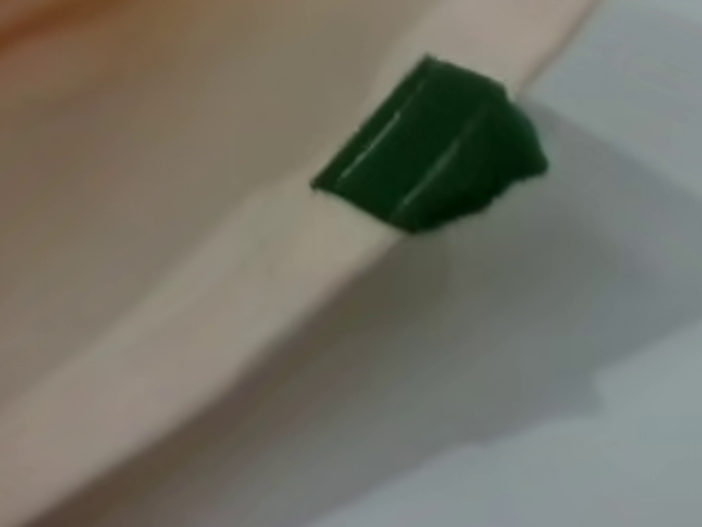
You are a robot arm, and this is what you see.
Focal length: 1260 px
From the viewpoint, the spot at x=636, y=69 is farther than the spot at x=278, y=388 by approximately 7.9 centimeters.
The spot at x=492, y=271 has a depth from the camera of 31.5 centimeters.
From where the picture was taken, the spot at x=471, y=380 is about 29.0 centimeters away.
